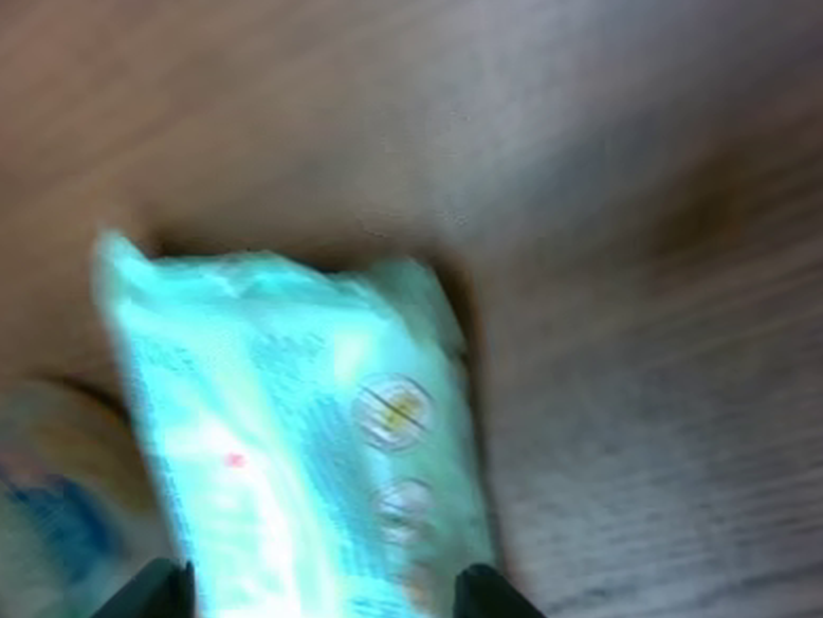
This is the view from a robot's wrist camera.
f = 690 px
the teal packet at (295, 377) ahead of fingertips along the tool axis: 41 mm.
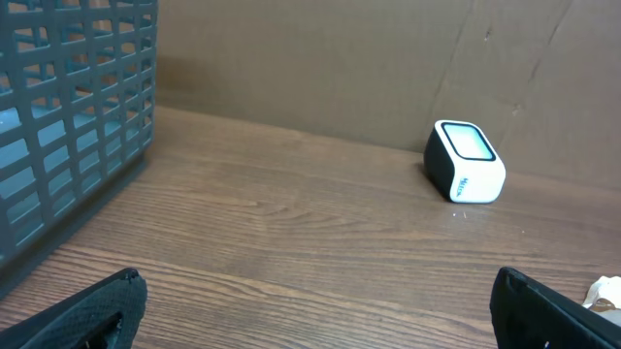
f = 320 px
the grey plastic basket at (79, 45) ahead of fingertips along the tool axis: 195 mm.
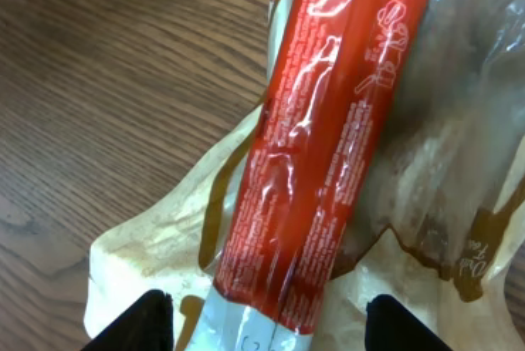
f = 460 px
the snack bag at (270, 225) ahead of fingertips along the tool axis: 20 mm.
